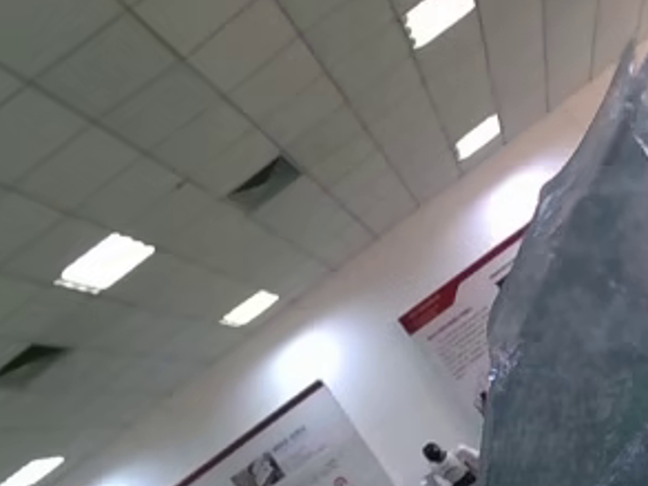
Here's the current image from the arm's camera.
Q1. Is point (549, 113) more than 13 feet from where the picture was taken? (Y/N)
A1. Y

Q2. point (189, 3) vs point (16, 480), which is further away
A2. point (16, 480)

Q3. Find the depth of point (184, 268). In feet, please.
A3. 22.7 feet

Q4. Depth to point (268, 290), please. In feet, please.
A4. 26.9 feet

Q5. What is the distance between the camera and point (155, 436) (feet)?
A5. 28.8 feet

